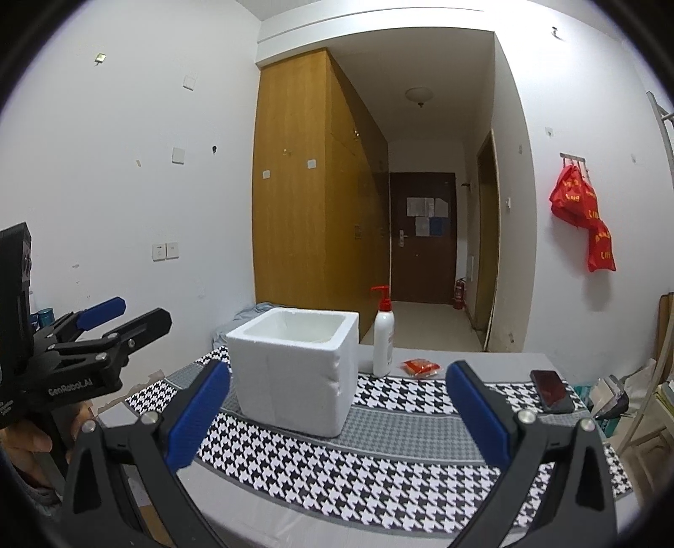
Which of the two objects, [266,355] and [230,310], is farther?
[230,310]

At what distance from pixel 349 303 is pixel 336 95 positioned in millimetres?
1711

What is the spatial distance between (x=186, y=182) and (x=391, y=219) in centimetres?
323.9

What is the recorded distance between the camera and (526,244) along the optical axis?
4.046 ft

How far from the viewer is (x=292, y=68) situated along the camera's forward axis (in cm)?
143.7

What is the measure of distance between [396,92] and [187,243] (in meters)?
2.404

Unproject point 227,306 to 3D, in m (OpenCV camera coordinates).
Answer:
(-0.731, 0.130, 1.600)

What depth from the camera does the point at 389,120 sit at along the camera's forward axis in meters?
2.811

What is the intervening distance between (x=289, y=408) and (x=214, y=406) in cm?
30.2

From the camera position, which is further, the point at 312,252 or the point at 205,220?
the point at 312,252

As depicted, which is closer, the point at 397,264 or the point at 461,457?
the point at 461,457

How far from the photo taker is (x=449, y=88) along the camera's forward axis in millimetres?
1780

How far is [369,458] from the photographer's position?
1.019 ft

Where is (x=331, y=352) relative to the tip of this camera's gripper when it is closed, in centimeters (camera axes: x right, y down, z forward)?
(-0.9, 4.7, 19.5)

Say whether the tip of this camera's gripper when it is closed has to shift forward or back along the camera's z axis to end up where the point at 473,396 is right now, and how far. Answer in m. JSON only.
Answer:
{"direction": "back", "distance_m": 0.047}

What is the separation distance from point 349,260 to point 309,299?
1.758 feet

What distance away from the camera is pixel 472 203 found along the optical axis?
2920 mm

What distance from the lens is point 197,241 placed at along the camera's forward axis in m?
1.320

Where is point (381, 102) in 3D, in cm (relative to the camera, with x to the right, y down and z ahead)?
(48.5, -204.2, 229.4)

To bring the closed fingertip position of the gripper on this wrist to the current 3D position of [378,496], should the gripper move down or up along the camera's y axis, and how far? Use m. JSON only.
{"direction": "down", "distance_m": 0.224}

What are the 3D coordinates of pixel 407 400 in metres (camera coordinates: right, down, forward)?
(0.134, 0.217, 0.450)

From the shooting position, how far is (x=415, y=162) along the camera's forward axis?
3.585 metres

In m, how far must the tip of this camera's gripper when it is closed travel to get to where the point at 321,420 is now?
0.275

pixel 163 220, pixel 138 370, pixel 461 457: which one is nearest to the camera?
pixel 461 457

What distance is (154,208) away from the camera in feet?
3.327

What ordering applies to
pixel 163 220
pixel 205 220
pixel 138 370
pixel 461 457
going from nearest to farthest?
pixel 461 457 < pixel 138 370 < pixel 163 220 < pixel 205 220

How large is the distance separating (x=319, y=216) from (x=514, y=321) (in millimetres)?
1467
